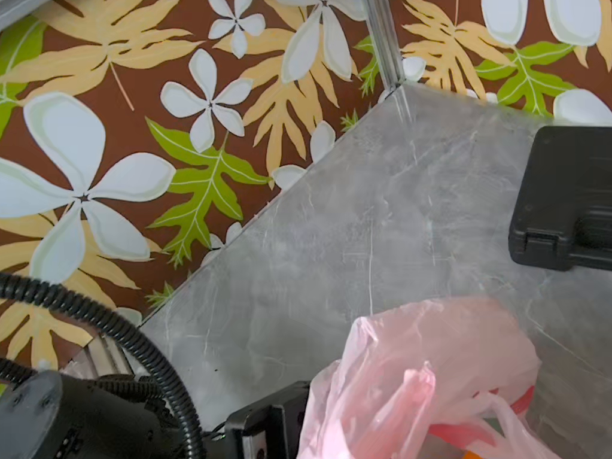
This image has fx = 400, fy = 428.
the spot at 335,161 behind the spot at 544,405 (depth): 39.8 cm.
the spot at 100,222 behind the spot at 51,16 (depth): 12.4 cm.
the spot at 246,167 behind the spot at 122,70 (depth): 17.1 cm.
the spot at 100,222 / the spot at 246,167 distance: 25.5 cm.
